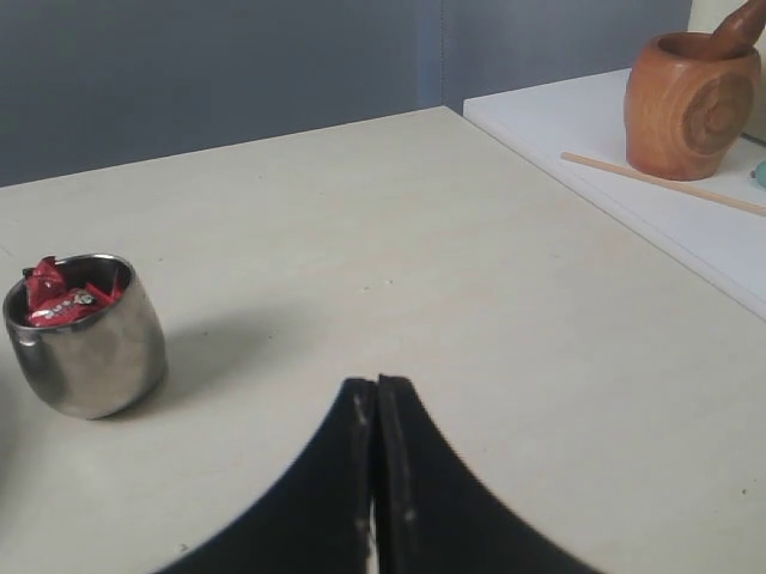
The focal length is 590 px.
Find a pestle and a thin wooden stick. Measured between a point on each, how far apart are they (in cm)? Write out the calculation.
Pestle: at (735, 30), depth ≈ 46.4 cm
Thin wooden stick: at (664, 183), depth ≈ 51.1 cm
Offset across the image ≈ 11.8 cm
Depth offset = 51.1 - 46.4 = 4.7 cm
Distance = √(offset across the image² + depth offset²) = √(11.8² + 4.7²) = 12.7 cm
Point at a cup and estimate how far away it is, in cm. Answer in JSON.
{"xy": [90, 347], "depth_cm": 30.9}
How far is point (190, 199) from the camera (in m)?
0.56
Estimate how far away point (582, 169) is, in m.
0.55
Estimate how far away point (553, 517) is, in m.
0.28
